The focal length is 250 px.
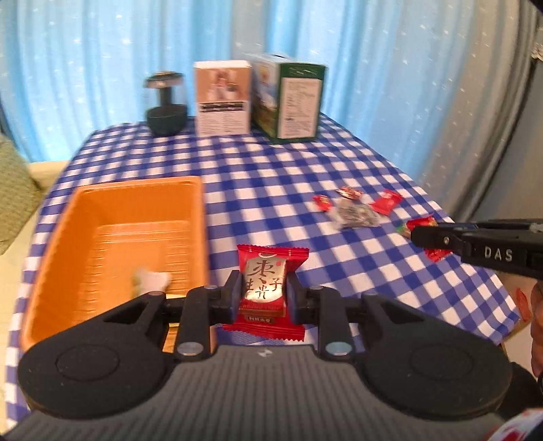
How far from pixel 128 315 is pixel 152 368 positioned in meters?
0.037

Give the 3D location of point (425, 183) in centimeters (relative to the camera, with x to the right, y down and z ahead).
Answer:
(87.2, -16.9, 116.5)

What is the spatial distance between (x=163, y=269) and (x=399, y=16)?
103.9 cm

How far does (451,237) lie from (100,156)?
2.272 feet

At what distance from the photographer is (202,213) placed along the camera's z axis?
1.032 ft

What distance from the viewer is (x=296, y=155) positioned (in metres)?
0.561

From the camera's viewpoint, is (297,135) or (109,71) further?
(109,71)

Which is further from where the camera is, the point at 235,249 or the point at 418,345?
the point at 235,249

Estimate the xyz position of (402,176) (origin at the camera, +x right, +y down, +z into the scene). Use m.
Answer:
(0.336, -0.093, 0.548)

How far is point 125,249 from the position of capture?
1.094 feet

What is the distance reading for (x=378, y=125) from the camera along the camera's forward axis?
0.916 m

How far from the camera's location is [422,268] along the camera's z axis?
0.340 metres

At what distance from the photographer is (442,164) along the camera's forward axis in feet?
3.459

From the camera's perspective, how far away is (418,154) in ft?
3.366

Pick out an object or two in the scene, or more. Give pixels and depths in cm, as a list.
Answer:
- orange bin [112, 237]: 34.6 cm
- red-gold packet [266, 288]: 14.1 cm

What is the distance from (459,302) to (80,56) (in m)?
1.317

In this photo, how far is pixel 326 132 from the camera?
2.258 ft

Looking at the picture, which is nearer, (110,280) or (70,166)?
(110,280)
